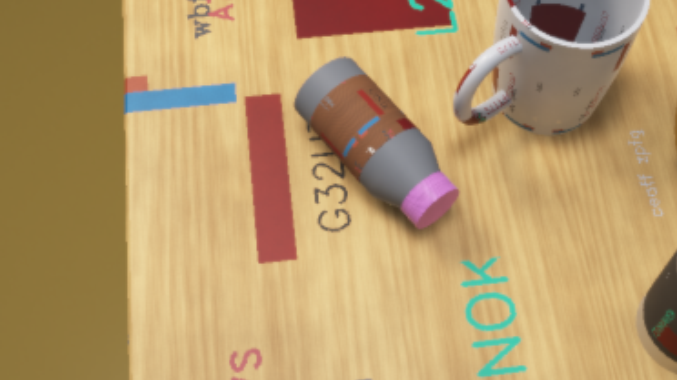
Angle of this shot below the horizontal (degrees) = 64°
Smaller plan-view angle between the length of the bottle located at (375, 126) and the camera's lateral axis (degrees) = 52°
